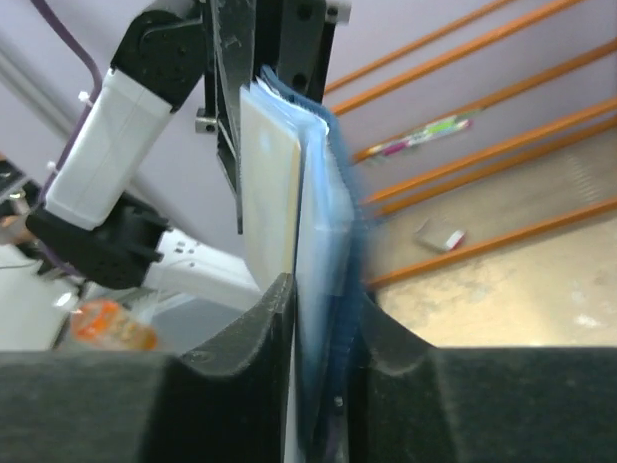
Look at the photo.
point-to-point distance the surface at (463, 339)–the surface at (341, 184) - 520 millimetres
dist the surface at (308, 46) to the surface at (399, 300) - 504 millimetres
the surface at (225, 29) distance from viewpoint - 196 millimetres
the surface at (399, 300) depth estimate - 637 millimetres
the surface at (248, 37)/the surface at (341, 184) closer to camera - The surface at (341, 184)
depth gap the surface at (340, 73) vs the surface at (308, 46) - 404 millimetres
